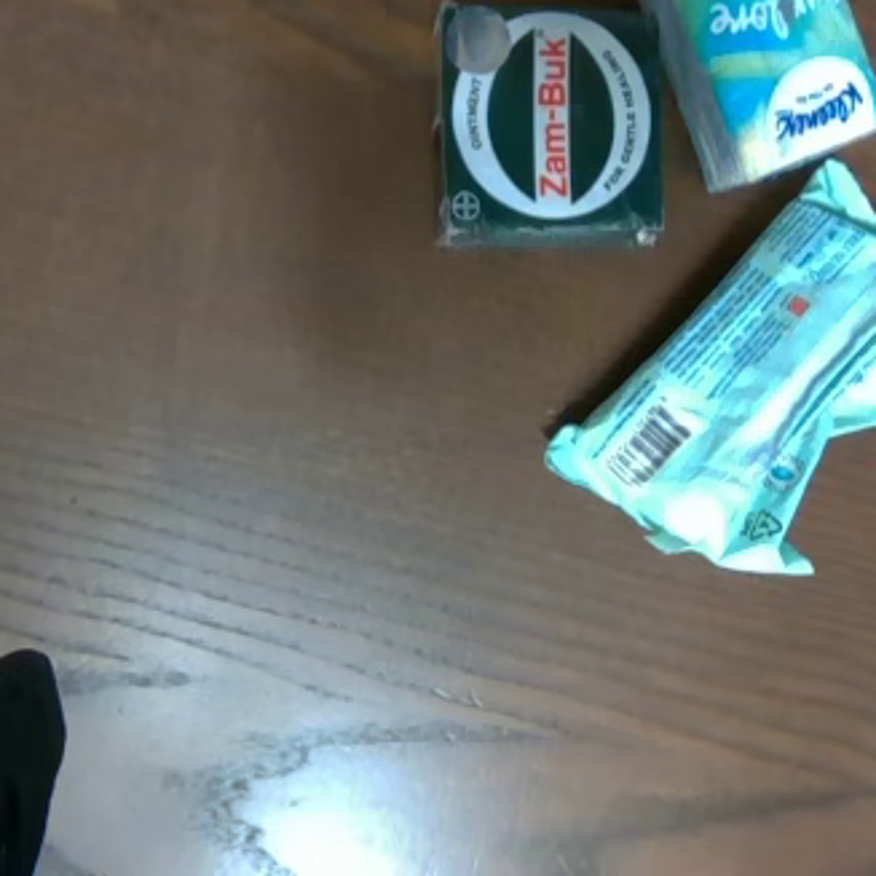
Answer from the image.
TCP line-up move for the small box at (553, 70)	right by 2.0 centimeters, up by 4.7 centimeters
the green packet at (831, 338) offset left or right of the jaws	right by 9.8 centimeters
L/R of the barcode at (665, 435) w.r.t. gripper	right
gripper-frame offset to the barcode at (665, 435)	right by 5.3 centimeters, down by 4.5 centimeters, forward by 14.4 centimeters
